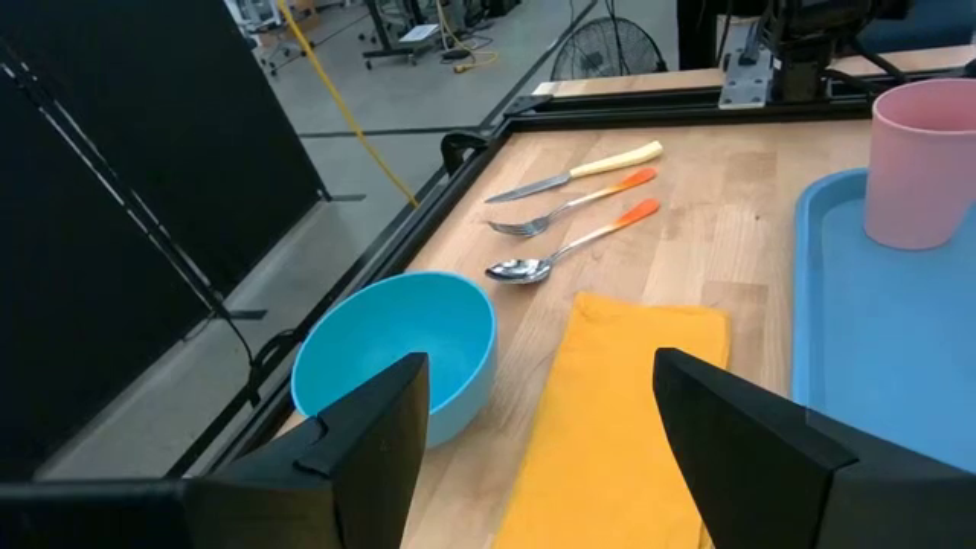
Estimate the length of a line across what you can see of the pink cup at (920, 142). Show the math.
Real size ≈ 12.3 cm
Opposite edges: (920, 81), (920, 249)
Size in the image = 249 - 81 = 168 px
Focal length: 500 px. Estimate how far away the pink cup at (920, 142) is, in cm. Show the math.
Depth = focal length · real size / size in the image = 500 · 12.3 / 168 = 36.6 cm
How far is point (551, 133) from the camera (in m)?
0.699
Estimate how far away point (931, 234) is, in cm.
36.6
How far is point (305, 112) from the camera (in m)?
3.865
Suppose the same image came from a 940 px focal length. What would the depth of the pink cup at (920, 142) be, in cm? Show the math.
Depth = focal length · real size / size in the image = 940 · 12.3 / 168 = 68.8 cm
